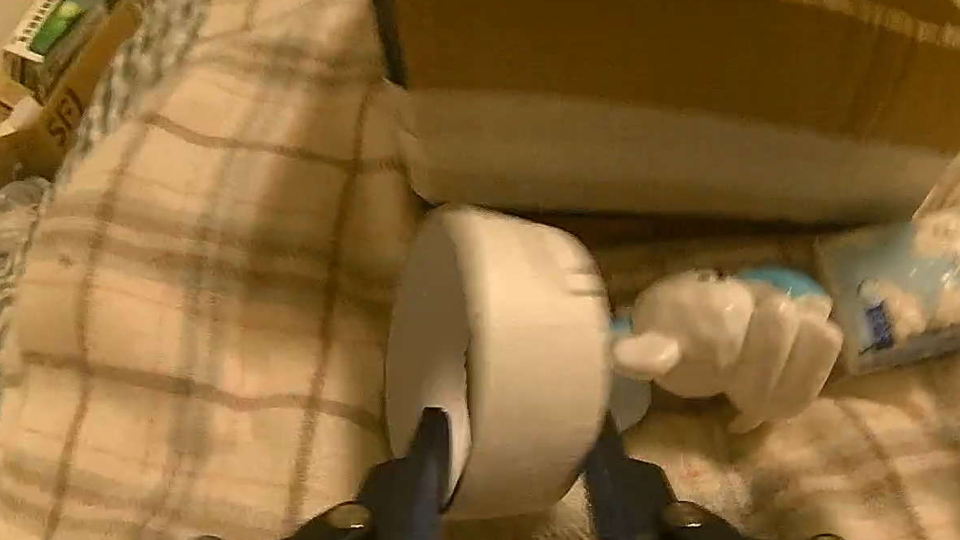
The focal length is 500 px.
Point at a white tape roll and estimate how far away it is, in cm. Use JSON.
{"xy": [508, 358], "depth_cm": 10.0}
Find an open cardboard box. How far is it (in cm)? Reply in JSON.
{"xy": [678, 60], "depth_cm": 11.4}
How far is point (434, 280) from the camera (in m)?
0.124
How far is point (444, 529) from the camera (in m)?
0.131
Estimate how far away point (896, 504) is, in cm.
10.2
